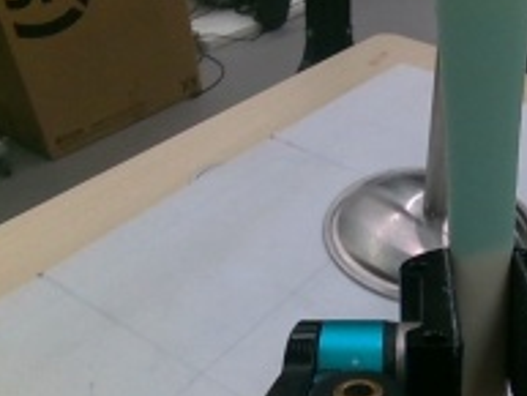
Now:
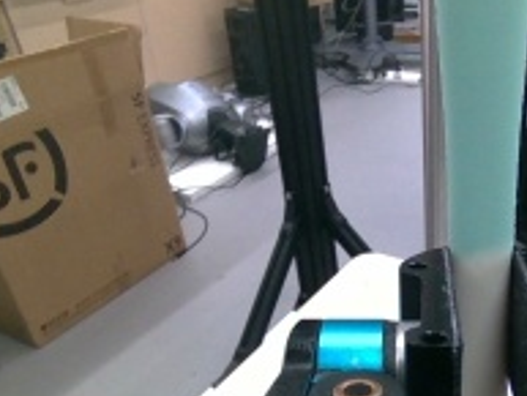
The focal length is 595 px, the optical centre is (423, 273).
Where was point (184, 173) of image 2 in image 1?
[203, 20]
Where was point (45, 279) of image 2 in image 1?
[62, 91]
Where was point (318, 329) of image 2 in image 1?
on the gripper
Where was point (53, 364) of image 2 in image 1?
[66, 176]
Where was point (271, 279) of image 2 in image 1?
hidden
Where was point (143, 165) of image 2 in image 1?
out of view
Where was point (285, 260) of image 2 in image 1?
hidden
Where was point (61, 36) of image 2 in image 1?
out of view
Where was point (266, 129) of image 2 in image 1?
out of view
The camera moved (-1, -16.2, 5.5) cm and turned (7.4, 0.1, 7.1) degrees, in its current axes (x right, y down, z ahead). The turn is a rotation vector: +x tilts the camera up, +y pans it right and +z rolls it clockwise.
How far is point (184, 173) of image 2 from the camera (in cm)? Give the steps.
Match in image 1: (203, 20)
Lens distortion: small
With the camera's turn undone = (203, 20) rotated by (-7.4, -0.1, -7.1) degrees = (187, 134)
Shift in y = 134 − 173 = -39 px
Pixels from centre = 134 − 273 = -139 px
Depth = (focal length × move down − pixels from centre × move ahead) / shift = (595 × (-16.2) − (-139) × 5.5) / (-39) = (-9639 − (-764.5)) / (-39) = -8874.5 / (-39) = 227.6 cm
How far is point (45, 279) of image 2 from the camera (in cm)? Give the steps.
Match in image 1: (62, 91)
Lens distortion: small
With the camera's turn undone = (62, 91) rotated by (-7.4, -0.1, -7.1) degrees = (55, 216)
Shift in y = 216 − 279 = -63 px
Pixels from centre = 216 − 273 = -57 px
Depth = (focal length × move down − pixels from centre × move ahead) / shift = (595 × (-16.2) − (-57) × 5.5) / (-63) = (-9639 − (-313.5)) / (-63) = -9325.5 / (-63) = 148.0 cm
